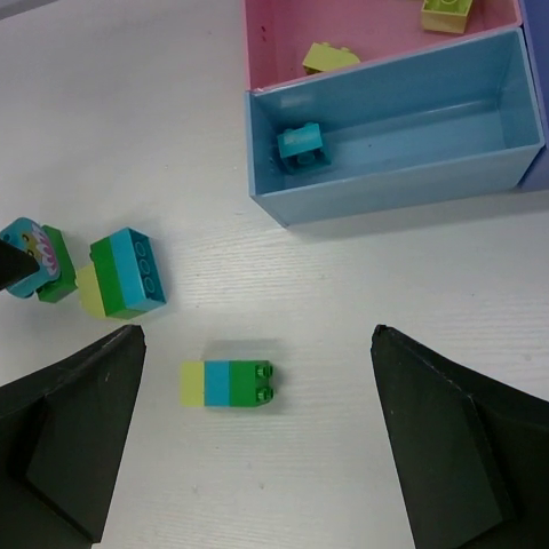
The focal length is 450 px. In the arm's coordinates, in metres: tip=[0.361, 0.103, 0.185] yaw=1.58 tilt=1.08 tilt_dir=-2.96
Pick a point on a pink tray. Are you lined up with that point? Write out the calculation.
Pink tray: at (380, 29)
Where the gripper would land if it went straight down: (340, 350)
Error right in the image ≈ 0.041 m
Error up in the image ≈ 0.247 m
Image right, in the arm's axes = (cos(yaw), sin(yaw)) = (cos(1.58), sin(1.58)) = (-0.009, 1.000)
Image up, in the arm's axes = (-sin(yaw), cos(yaw)) = (-1.000, -0.009)
Move = error right * image right + error up * image up = 0.041 * (-0.009, 1.000) + 0.247 * (-1.000, -0.009) = (-0.247, 0.039) m
New position = tip + move = (0.361, 0.103) + (-0.247, 0.039) = (0.114, 0.142) m
Length of the move = sqrt((-0.247)^2 + 0.039^2) = 0.250 m
Lined up (within 0.02 m)? 0.250 >= 0.02, so no
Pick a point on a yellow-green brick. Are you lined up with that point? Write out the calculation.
Yellow-green brick: at (192, 371)
Where the gripper would land if it went straight down: (340, 350)
Error right in the image ≈ -0.101 m
Error up in the image ≈ -0.014 m
Image right, in the arm's axes = (cos(yaw), sin(yaw)) = (cos(1.58), sin(1.58)) = (-0.009, 1.000)
Image up, in the arm's axes = (-sin(yaw), cos(yaw)) = (-1.000, -0.009)
Move = error right * image right + error up * image up = -0.101 * (-0.009, 1.000) + (-0.014) * (-1.000, -0.009) = (0.015, -0.101) m
New position = tip + move = (0.361, 0.103) + (0.015, -0.101) = (0.376, 0.002) m
Length of the move = sqrt(0.015^2 + (-0.101)^2) = 0.102 m
Lined up (within 0.02 m)? 0.102 >= 0.02, so no
